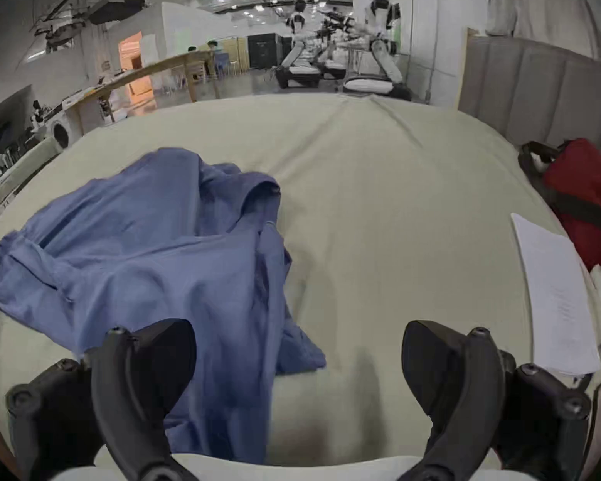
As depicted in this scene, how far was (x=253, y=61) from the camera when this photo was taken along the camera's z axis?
532.1cm

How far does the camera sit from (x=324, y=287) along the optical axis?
0.165m

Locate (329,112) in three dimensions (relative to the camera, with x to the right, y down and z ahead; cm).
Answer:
(7.3, -31.6, 47.9)

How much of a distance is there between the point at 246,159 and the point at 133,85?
27.071 feet

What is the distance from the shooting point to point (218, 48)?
4.274 metres

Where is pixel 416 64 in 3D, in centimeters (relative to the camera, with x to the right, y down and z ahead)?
(175.4, -257.3, 221.9)

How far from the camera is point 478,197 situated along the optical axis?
9.30 inches

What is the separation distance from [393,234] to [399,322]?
88 mm

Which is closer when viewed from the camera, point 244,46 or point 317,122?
point 317,122

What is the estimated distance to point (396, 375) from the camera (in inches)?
4.60

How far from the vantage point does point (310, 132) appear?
37.7 centimetres

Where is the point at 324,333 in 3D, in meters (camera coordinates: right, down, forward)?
(0.016, 0.063, 0.140)

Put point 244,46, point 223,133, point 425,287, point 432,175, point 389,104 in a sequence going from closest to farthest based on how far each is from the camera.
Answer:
point 425,287, point 432,175, point 223,133, point 389,104, point 244,46

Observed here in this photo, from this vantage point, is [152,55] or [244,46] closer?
[152,55]

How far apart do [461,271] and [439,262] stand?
0.96 inches

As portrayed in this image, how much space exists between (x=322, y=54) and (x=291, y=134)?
4.673 meters

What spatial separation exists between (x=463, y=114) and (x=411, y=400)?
896 mm

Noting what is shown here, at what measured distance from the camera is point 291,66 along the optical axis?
2714 mm

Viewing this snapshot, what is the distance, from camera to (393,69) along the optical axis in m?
1.579

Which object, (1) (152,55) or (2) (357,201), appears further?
(1) (152,55)

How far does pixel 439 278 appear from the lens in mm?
163

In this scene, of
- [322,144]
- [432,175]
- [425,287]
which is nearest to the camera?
[425,287]

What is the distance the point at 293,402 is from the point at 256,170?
0.874ft
